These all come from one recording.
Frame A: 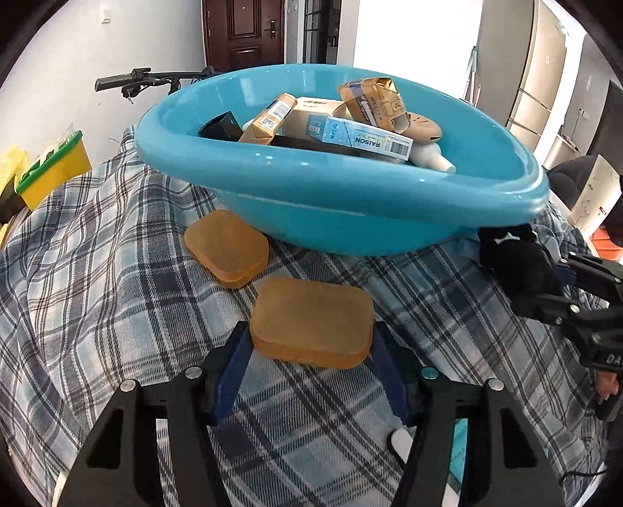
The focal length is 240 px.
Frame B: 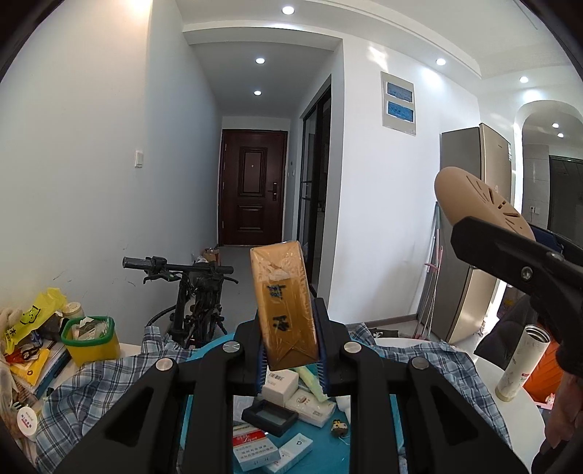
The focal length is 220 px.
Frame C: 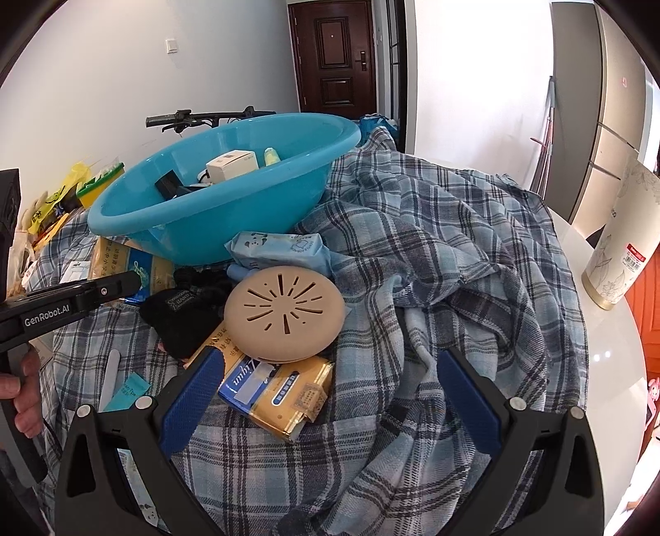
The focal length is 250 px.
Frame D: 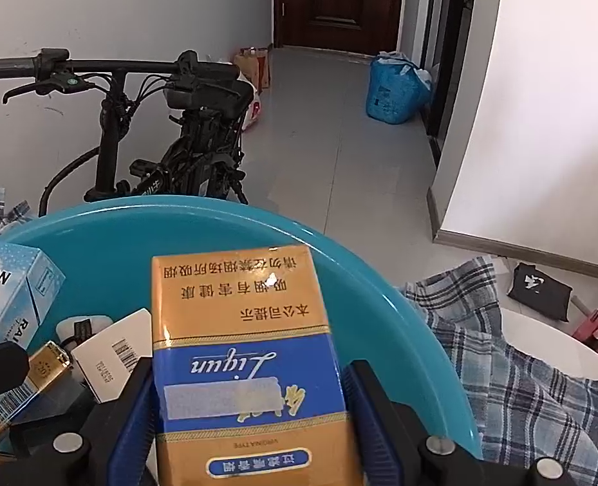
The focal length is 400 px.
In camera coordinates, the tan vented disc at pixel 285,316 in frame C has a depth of 159 millimeters.
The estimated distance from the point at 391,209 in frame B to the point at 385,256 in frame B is 370 millimeters.
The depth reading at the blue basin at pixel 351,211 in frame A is 64 millimeters.
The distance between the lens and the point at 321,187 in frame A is 62 millimeters.
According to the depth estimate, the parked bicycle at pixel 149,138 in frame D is 1626 millimeters from the camera.
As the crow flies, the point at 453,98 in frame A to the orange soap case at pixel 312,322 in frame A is 316 millimeters.
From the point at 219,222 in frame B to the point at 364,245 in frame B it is 3096 millimeters.
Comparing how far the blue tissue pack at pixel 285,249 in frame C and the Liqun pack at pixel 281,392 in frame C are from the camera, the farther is the blue tissue pack.
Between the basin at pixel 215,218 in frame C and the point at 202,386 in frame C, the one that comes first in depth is the point at 202,386 in frame C.
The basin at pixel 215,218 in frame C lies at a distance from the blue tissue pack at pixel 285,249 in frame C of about 60 millimeters.
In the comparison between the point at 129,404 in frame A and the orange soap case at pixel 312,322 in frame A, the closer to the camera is the point at 129,404 in frame A.
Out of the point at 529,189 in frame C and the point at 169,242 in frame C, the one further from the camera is the point at 529,189 in frame C.
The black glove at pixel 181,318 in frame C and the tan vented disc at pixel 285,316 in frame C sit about 76 millimeters from each other.
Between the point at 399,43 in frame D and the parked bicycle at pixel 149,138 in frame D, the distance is 2741 millimeters.
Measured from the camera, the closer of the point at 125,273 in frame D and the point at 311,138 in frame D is the point at 125,273 in frame D.
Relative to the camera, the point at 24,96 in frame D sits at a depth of 821 millimeters.
